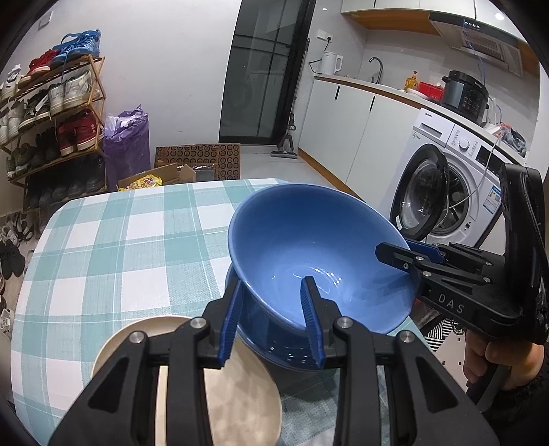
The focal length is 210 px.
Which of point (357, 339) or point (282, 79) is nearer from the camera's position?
point (357, 339)

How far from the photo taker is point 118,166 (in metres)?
0.683

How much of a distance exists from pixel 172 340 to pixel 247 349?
150 mm

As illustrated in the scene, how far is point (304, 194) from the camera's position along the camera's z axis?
0.232 meters

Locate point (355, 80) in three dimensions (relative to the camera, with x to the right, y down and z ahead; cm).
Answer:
(61.5, -109.7, 119.0)

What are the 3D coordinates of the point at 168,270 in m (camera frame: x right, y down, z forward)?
(-0.162, 0.066, 0.294)

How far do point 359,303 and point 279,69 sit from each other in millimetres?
1968

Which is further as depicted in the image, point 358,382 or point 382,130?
point 382,130

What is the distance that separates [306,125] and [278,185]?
1.945 metres

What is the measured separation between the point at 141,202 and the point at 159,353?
1.439 feet

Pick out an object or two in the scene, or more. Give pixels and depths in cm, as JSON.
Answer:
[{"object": "table", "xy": [113, 247], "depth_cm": 29.7}]

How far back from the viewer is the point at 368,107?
1168mm

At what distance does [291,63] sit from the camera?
4.768ft

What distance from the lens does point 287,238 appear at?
0.770 ft

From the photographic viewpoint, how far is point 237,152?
1.175 m

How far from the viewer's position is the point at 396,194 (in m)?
0.979

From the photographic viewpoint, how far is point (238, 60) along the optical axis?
130.9cm

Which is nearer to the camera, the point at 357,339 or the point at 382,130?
the point at 357,339
